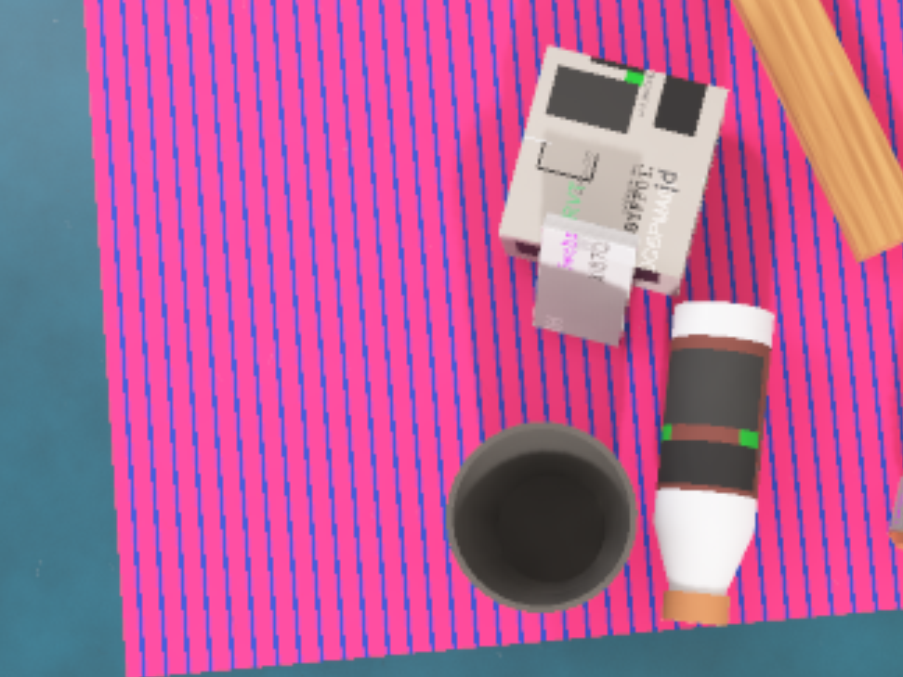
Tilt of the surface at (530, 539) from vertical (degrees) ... 90°
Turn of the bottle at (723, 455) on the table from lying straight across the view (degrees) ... 84°
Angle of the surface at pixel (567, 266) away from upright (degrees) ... 27°
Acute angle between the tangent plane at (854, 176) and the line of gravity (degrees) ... 90°
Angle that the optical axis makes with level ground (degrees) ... 79°
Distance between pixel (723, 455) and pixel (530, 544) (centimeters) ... 10 centimetres
